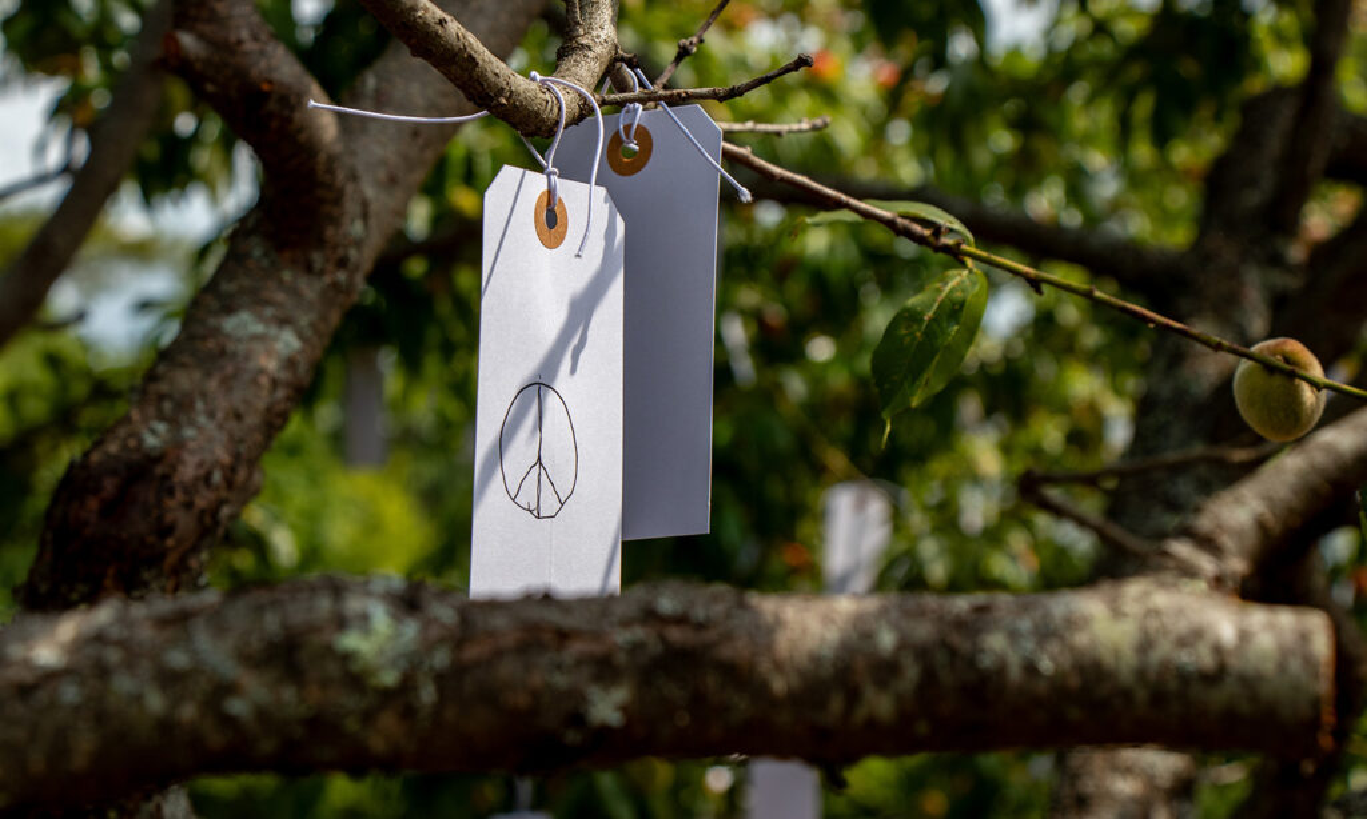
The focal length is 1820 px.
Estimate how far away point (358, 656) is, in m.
0.498
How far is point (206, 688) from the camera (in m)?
0.487
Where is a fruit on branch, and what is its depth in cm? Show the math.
Position in the image: (1279, 392)
Edge pixels: (1278, 339), (1279, 440)
Size in pixels = sqrt((1279 - 1278)^2 + (440 - 339)^2) = 101 px
Actual size ≈ 4.0 cm
Depth = focal length * actual size / size in pixels = 1820 * 4.0 / 101 = 72.1 cm
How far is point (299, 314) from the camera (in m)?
0.818
